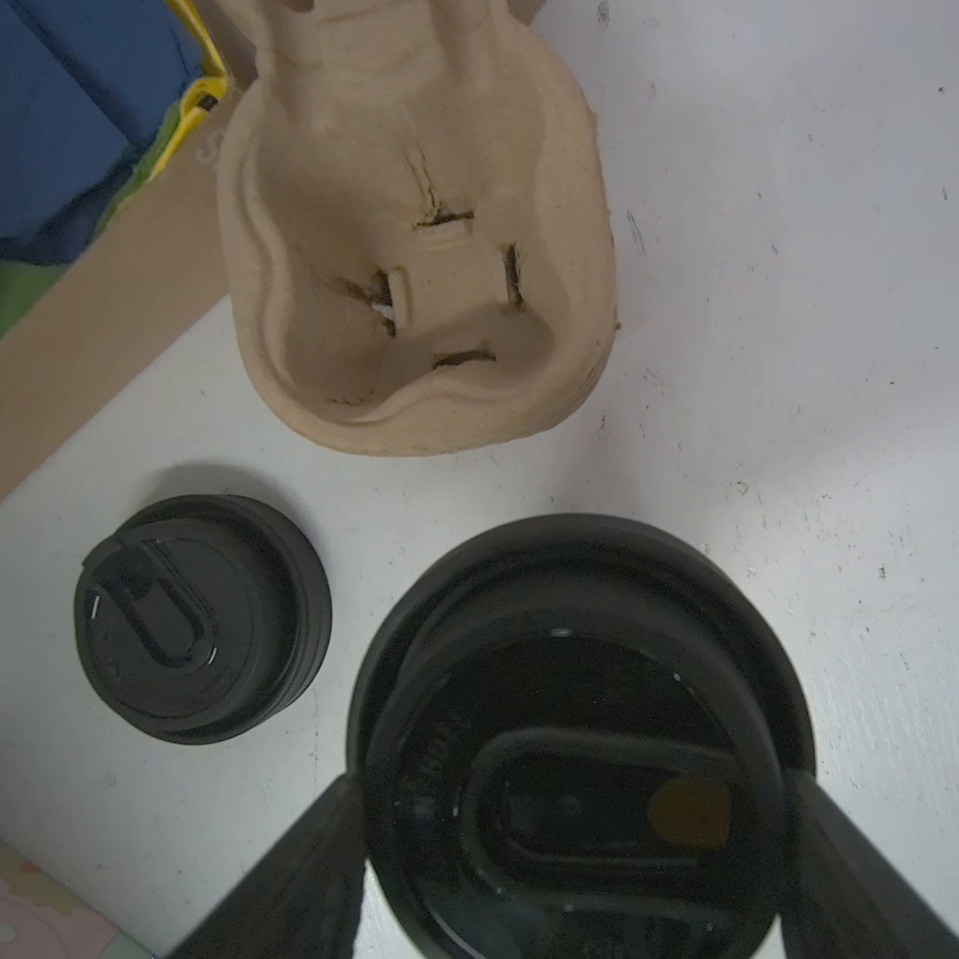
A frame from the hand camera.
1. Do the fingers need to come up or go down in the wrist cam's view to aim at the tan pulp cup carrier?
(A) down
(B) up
B
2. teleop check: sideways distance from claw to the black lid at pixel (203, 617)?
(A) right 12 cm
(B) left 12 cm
B
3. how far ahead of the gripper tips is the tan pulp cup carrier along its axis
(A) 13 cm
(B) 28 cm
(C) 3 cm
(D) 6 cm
A
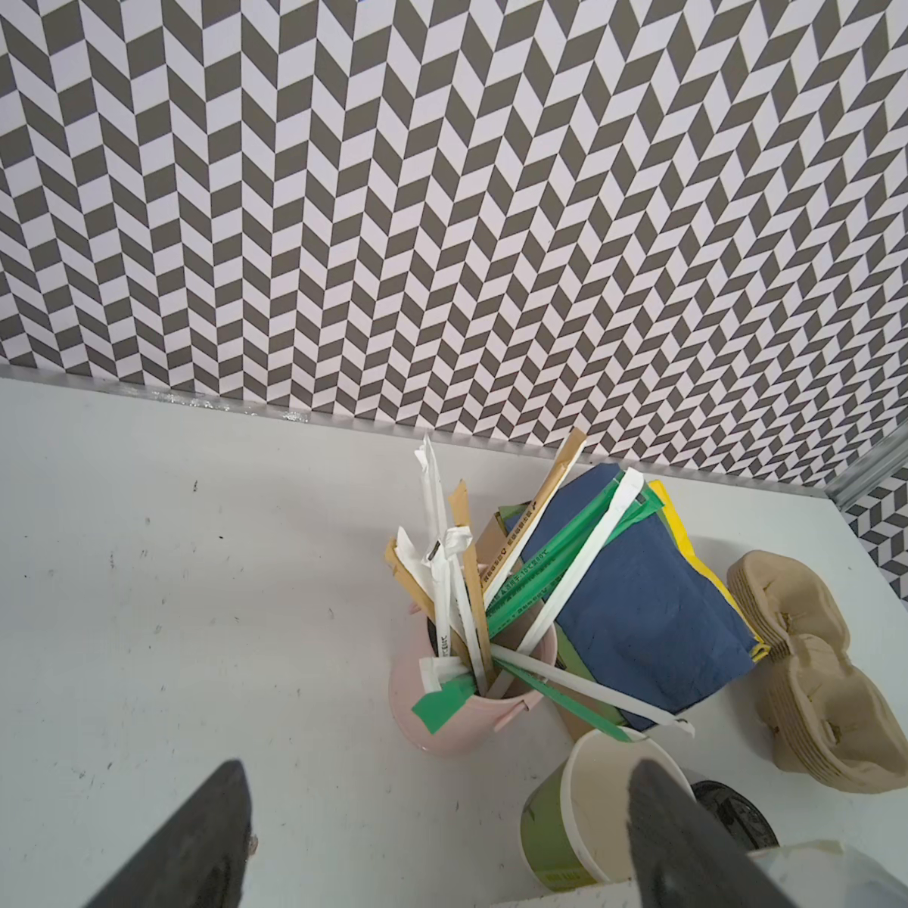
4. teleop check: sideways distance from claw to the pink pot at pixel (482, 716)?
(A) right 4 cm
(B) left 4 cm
A
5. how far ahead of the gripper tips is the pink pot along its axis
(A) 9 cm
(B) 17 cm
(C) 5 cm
B
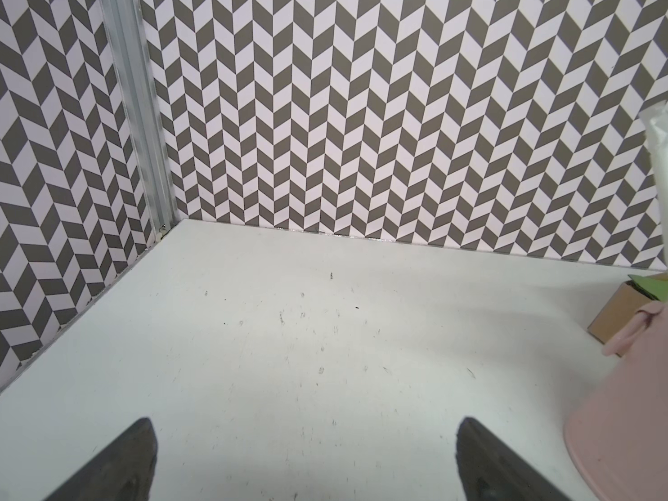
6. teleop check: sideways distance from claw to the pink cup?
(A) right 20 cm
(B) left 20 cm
A
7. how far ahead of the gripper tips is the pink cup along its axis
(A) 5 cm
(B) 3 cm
A
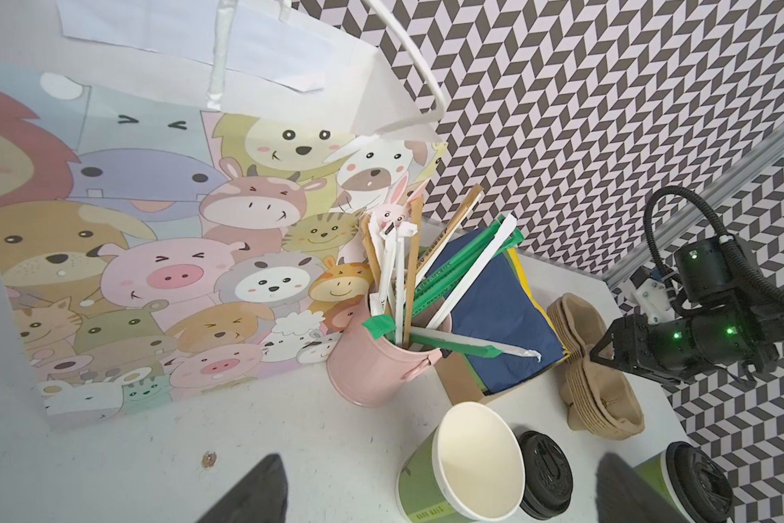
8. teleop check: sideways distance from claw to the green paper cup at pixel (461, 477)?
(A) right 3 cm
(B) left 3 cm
A
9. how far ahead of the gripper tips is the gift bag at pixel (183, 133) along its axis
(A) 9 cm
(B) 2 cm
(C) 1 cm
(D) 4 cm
A
